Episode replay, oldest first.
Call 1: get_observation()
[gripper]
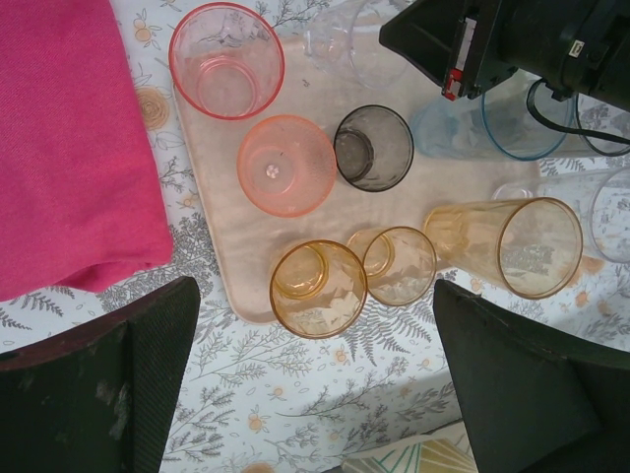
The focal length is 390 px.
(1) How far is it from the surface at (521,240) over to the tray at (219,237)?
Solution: 28.1 cm
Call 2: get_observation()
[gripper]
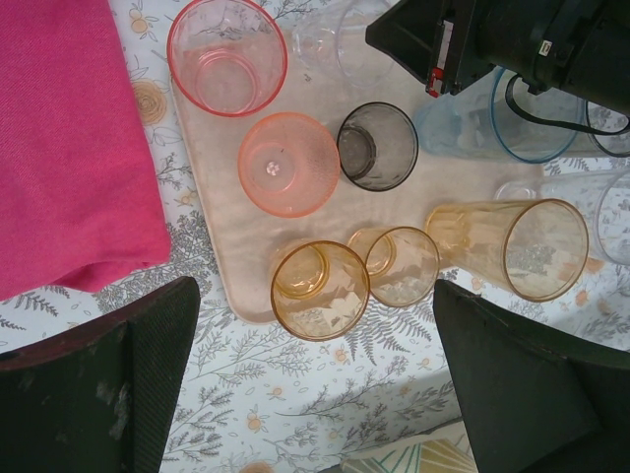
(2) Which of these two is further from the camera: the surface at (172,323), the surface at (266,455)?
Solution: the surface at (266,455)
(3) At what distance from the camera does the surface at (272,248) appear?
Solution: 39.0 cm
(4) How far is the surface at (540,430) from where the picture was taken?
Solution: 7.8 cm
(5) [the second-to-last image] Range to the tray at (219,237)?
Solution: 38.2 cm
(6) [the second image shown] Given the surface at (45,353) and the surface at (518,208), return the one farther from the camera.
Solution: the surface at (518,208)
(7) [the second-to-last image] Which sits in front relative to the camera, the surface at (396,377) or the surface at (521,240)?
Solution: the surface at (521,240)
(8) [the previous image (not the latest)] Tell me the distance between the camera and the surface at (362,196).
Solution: 41.3 cm
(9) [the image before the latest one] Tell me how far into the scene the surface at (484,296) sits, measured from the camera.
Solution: 46.8 cm
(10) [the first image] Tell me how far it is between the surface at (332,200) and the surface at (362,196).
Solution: 3.4 cm
